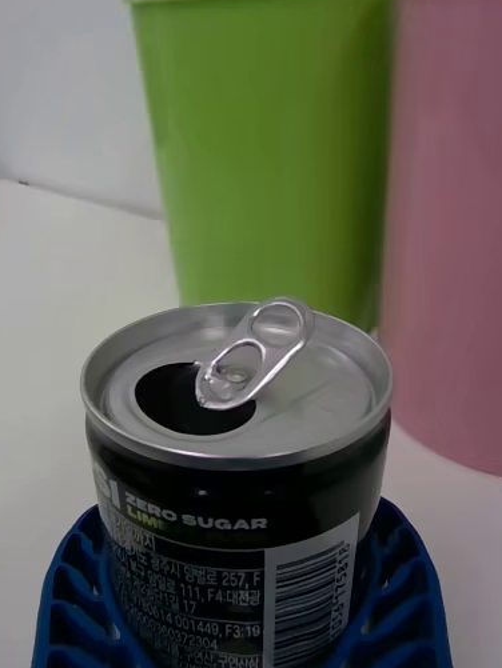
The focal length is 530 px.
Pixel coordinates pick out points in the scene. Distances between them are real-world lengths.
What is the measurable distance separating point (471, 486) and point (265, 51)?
237 millimetres

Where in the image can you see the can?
[238, 435]

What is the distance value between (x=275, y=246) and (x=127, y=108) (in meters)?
0.324

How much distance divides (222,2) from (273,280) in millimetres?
149

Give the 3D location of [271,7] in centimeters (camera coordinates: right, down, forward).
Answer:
(0.9, -15.0, 23.8)

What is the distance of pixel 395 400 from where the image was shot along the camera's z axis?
0.302 m

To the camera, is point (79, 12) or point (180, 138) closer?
point (180, 138)

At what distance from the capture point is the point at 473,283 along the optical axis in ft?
0.758

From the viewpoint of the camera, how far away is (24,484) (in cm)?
28.2

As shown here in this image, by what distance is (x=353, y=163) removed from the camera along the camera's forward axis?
288 millimetres

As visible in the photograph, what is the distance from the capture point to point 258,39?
246 millimetres

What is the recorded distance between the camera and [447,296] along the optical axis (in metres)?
0.243

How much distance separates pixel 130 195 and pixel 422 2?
45.3 centimetres

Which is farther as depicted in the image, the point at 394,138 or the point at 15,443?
the point at 15,443

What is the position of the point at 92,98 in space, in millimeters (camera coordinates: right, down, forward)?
(-171, -255, 557)

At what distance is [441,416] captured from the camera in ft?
0.902

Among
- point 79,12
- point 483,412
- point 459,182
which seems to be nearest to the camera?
point 459,182

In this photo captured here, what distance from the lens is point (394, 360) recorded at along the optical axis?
294mm
